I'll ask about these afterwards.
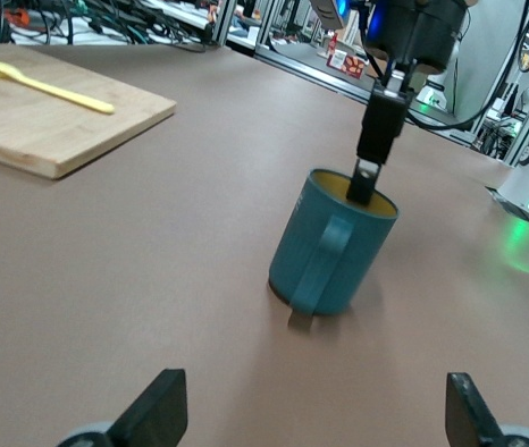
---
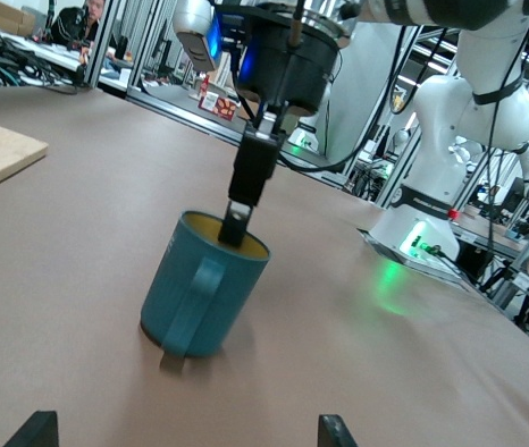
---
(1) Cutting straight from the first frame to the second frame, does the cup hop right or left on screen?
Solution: left
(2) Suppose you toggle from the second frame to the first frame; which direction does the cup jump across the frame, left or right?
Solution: right
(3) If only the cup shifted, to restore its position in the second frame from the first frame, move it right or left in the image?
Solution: left
